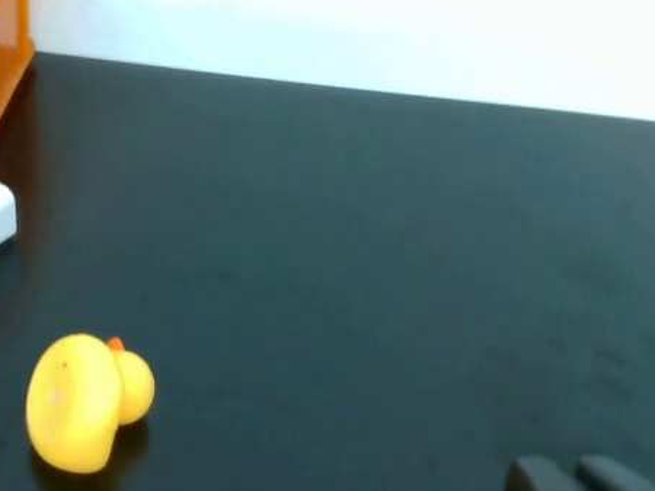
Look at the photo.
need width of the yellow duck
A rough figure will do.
2 inches
